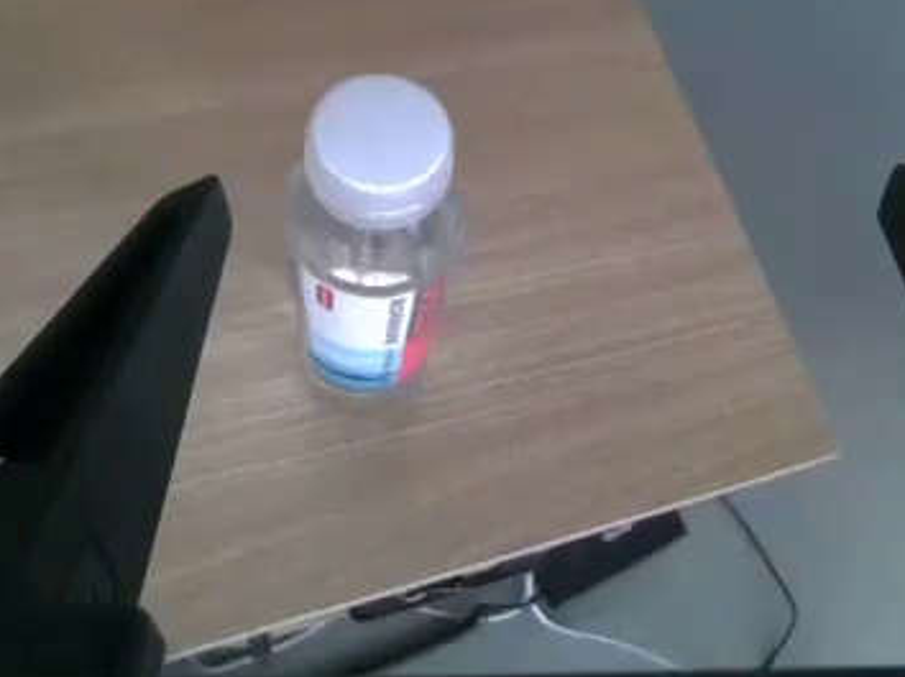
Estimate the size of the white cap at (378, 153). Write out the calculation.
Actual size ≈ 4.2 cm
Edges: (378, 75), (378, 228)
Apparent size = 228 − 75 = 153 px
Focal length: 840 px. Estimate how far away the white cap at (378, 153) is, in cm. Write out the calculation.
Depth = focal length × actual size ÷ apparent size = 840 × 4.2 ÷ 153 = 23.1 cm
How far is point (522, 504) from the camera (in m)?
0.385
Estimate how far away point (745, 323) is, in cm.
44.2
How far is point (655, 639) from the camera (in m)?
1.124
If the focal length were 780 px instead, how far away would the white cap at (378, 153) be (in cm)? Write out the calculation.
Depth = focal length × actual size ÷ apparent size = 780 × 4.2 ÷ 153 = 21.4 cm
